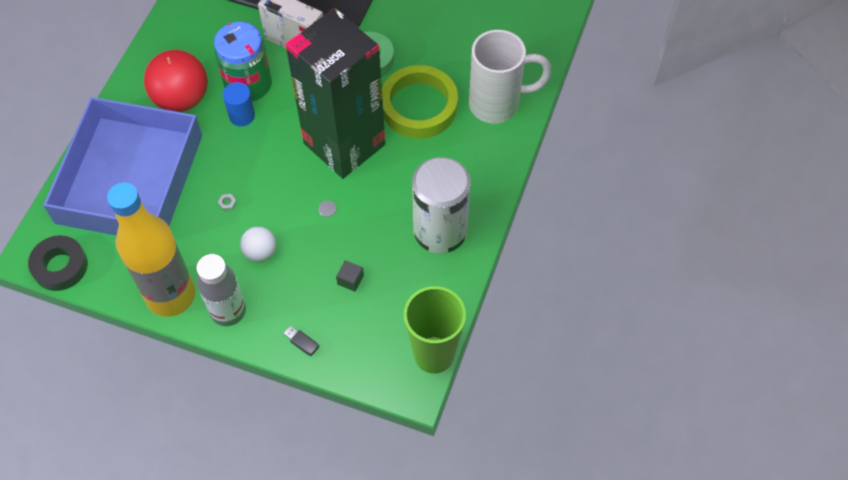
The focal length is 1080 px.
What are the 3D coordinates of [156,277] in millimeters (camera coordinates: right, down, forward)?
(-294, 41, 1188)

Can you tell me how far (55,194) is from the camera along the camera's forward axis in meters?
1.318

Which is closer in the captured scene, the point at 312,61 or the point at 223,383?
the point at 312,61

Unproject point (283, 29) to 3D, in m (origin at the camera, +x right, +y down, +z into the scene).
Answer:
(-0.186, -0.278, 1.428)

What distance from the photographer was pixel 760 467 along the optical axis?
79.89 inches

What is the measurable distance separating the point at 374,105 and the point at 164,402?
102.8 cm

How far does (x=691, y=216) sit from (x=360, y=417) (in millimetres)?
817

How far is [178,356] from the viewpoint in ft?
7.015

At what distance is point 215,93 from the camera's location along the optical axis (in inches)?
56.30

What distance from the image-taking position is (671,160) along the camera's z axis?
235.1 centimetres

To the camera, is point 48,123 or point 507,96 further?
point 48,123

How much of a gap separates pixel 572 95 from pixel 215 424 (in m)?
1.063

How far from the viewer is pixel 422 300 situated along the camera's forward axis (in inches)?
46.50

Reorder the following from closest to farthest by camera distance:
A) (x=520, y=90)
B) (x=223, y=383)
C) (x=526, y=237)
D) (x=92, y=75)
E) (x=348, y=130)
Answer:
(x=348, y=130), (x=520, y=90), (x=223, y=383), (x=526, y=237), (x=92, y=75)

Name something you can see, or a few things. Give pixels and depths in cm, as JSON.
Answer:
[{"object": "ball", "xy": [258, 244], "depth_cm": 127.7}, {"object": "cup", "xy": [434, 323], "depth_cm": 123.1}]

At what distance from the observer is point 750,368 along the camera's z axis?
212.3 centimetres

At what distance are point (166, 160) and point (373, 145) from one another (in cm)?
26.5

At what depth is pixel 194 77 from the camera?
4.485 feet
